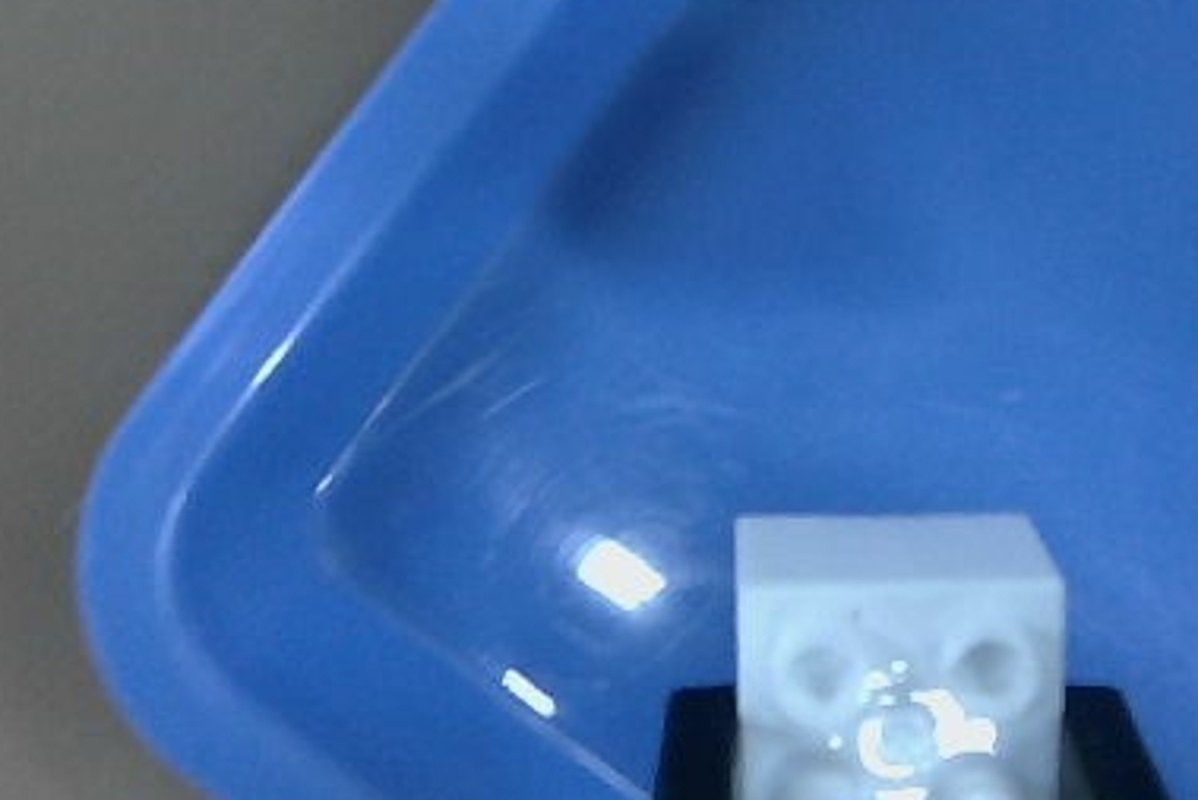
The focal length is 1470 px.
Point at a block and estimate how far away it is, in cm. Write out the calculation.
Position in the image: (902, 640)
Edge pixels: (738, 701), (1060, 701)
Size in the image = 1060 − 738 = 322 px
True size ≈ 3.2 cm
Distance = focal length × true size ÷ size in the image = 1470 × 3.2 ÷ 322 = 14.6 cm
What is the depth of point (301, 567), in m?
0.231
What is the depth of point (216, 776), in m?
0.210
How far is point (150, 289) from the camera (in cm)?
23.5
